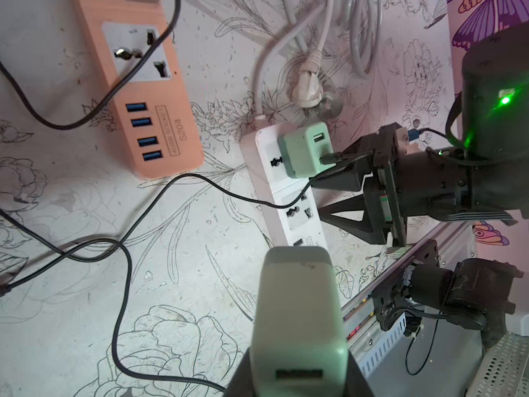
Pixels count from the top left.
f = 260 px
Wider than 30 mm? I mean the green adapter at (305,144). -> Yep.
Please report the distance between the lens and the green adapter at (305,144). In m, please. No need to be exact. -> 0.24 m.
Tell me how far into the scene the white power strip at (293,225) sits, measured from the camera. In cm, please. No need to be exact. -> 27 cm.
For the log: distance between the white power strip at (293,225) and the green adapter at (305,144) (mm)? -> 79 mm.
